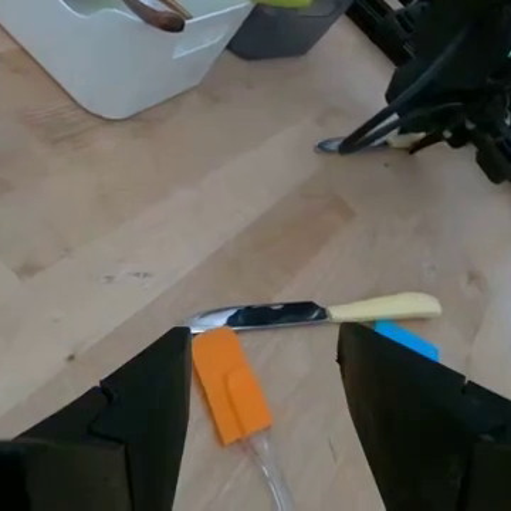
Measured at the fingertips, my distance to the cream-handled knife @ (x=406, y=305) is ten inches.
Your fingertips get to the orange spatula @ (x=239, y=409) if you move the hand zero inches left, four inches down and four inches forward.
